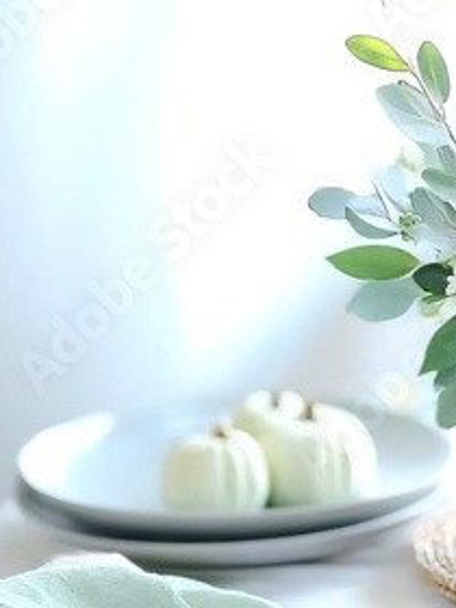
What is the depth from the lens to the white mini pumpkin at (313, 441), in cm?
161.5
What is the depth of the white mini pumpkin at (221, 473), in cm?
159.2
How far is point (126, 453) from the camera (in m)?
1.609
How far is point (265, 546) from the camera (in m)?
1.538
